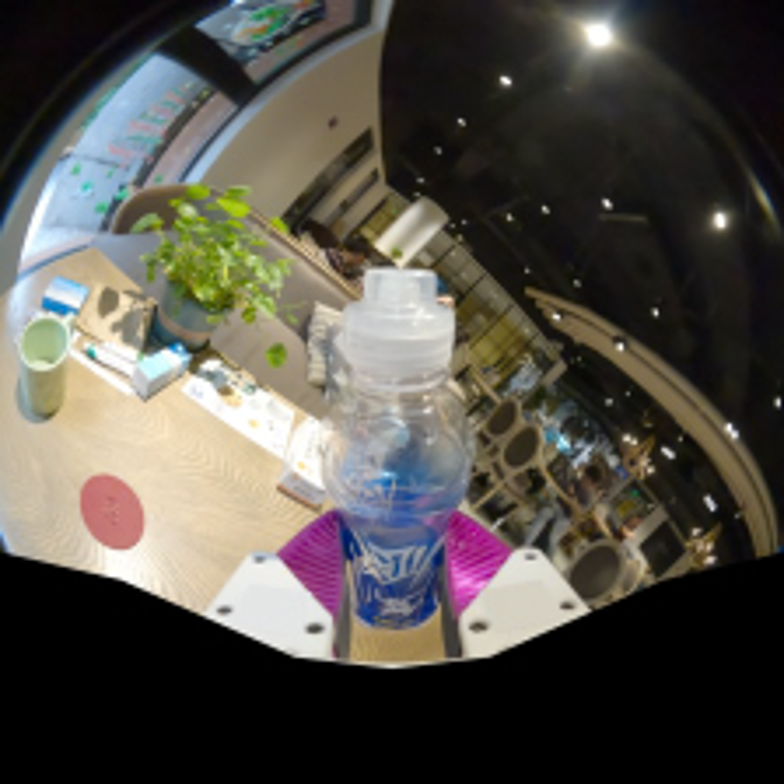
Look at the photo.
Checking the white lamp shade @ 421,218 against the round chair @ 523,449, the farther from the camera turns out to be the white lamp shade.
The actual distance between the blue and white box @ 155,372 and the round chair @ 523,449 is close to 110 inches.
